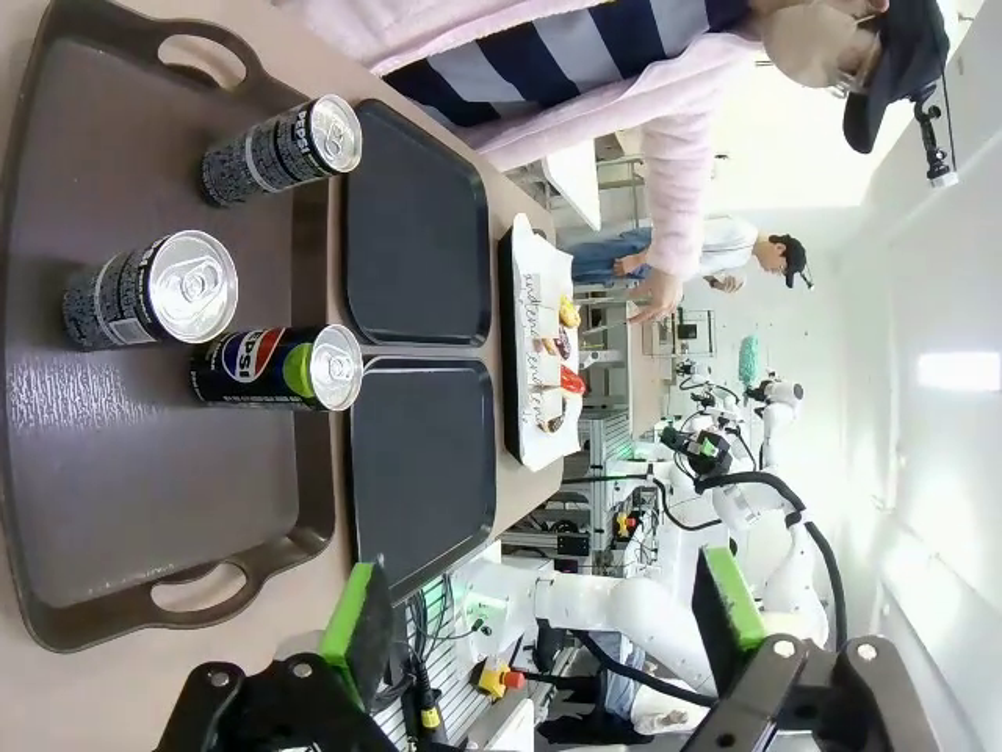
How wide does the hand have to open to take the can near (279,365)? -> ~4.4cm
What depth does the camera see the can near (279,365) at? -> ~30.7cm
